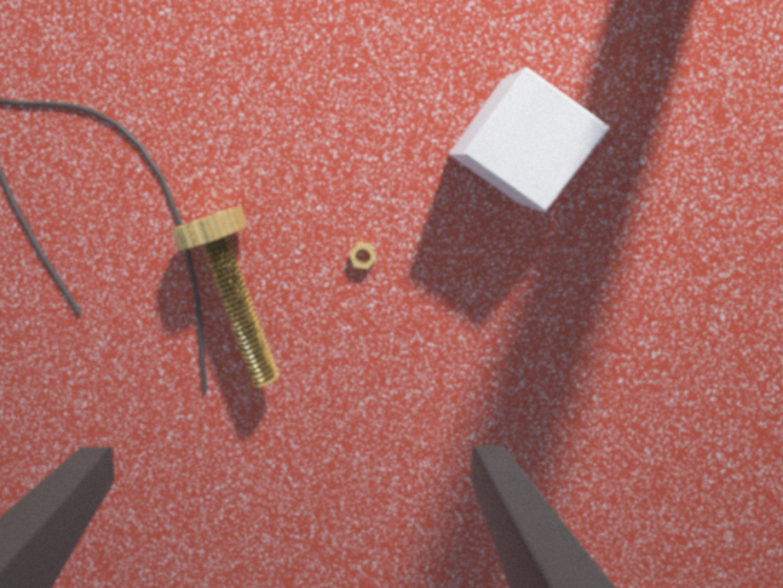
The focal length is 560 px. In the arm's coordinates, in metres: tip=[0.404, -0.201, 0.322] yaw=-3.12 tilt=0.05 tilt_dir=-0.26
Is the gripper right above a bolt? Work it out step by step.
Bolt: pixel (231, 287)
Spot straight below the gripper: (342, 249)
Gap right in the image ≈ -0.071 m
Gap up in the image ≈ -0.020 m
Image right, in the arm's axes = (cos(yaw), sin(yaw)) = (cos(-3.12), sin(-3.12)) = (-1.000, -0.022)
Image up, in the arm's axes = (-sin(yaw), cos(yaw)) = (0.022, -1.000)
Move = gap right * image right + gap up * image up = -0.071 * (-1.000, -0.022) + (-0.020) * (0.022, -1.000) = (0.071, 0.022) m
Target = tip + move = (0.404, -0.201) + (0.071, 0.022) = (0.475, -0.179) m
Distance to move = sqrt(0.071^2 + 0.022^2) = 0.074 m
Lined up (within 0.02 m)? 0.074 >= 0.02, so no
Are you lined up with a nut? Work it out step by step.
Nut: pixel (362, 263)
Spot straight below the gripper: (342, 249)
Gap right in the image ≈ 0.015 m
Gap up in the image ≈ -0.008 m
Image right, in the arm's axes = (cos(yaw), sin(yaw)) = (cos(-3.12), sin(-3.12)) = (-1.000, -0.022)
Image up, in the arm's axes = (-sin(yaw), cos(yaw)) = (0.022, -1.000)
Move = gap right * image right + gap up * image up = 0.015 * (-1.000, -0.022) + (-0.008) * (0.022, -1.000) = (-0.015, 0.008) m
Target = tip + move = (0.404, -0.201) + (-0.015, 0.008) = (0.389, -0.193) m
Distance to move = sqrt((-0.015)^2 + 0.008^2) = 0.017 m
Lined up (within 0.02 m)? 0.017 < 0.02, so yes
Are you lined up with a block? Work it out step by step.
Block: pixel (528, 140)
Spot straight below the gripper: (342, 249)
Gap right in the image ≈ 0.108 m
Gap up in the image ≈ 0.073 m
Image right, in the arm's axes = (cos(yaw), sin(yaw)) = (cos(-3.12), sin(-3.12)) = (-1.000, -0.022)
Image up, in the arm's axes = (-sin(yaw), cos(yaw)) = (0.022, -1.000)
Move = gap right * image right + gap up * image up = 0.108 * (-1.000, -0.022) + 0.073 * (0.022, -1.000) = (-0.106, -0.075) m
Target = tip + move = (0.404, -0.201) + (-0.106, -0.075) = (0.298, -0.276) m
Distance to move = sqrt((-0.106)^2 + (-0.075)^2) = 0.130 m
Lined up (within 0.02 m)? 0.130 >= 0.02, so no
